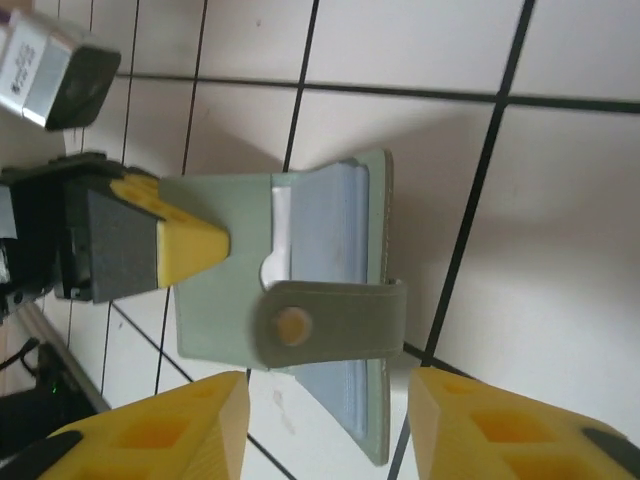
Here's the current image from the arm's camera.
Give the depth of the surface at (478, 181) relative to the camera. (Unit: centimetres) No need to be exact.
14 cm
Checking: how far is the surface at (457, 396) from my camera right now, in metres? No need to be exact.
0.07 m
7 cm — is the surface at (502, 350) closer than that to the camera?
no
